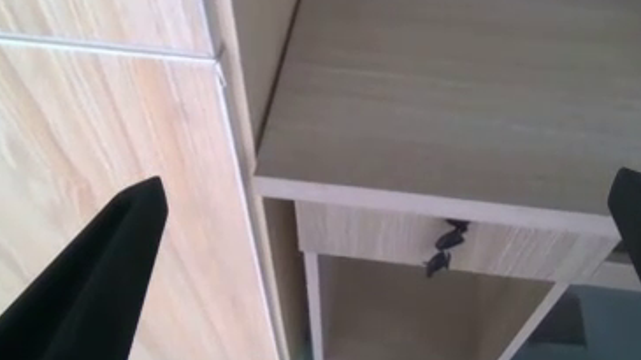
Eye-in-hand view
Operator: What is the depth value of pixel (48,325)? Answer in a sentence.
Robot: Relative to the camera, pixel (48,325) sits at a depth of 9.1 centimeters.
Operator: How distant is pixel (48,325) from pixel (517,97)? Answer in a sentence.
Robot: Taking depth into account, pixel (517,97) and pixel (48,325) are 49.9 centimeters apart.
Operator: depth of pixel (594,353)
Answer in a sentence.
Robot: From the lens, pixel (594,353) is about 110.8 centimeters away.
